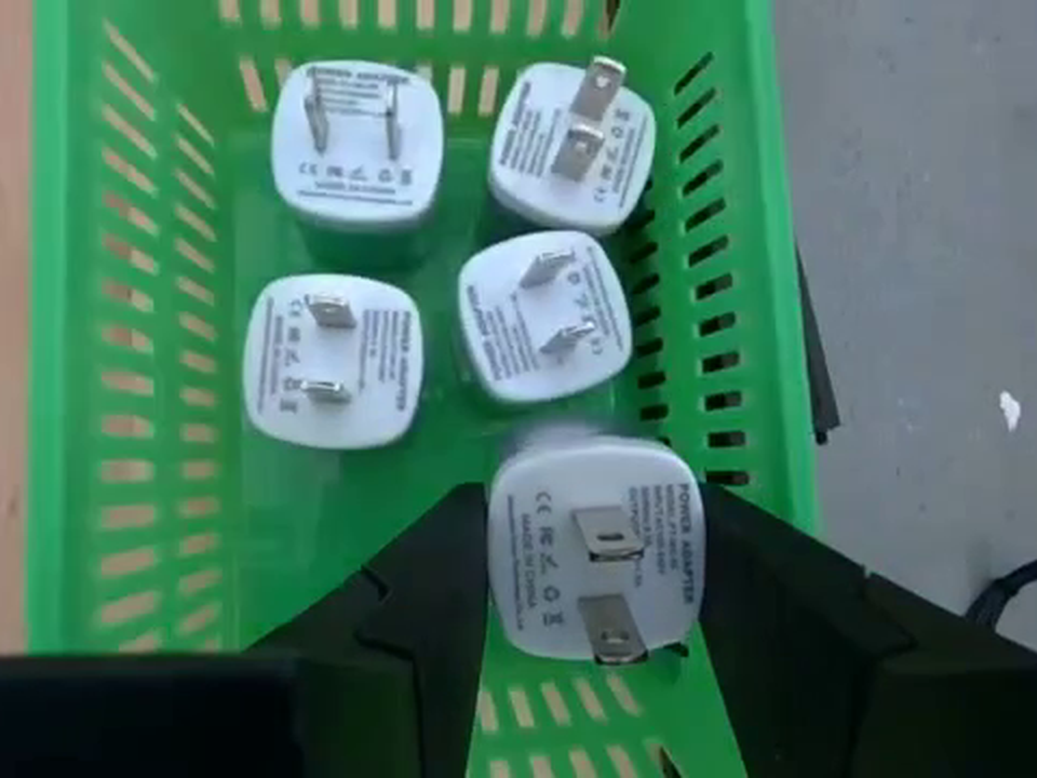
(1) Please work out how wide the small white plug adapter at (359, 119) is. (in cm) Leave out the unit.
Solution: 3.0
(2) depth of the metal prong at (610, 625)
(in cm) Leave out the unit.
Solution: 9.1
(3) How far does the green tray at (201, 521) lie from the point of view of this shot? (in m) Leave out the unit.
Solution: 0.134
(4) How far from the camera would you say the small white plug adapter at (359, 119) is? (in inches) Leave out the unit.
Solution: 4.9
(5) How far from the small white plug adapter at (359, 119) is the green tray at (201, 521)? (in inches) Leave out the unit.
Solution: 3.2
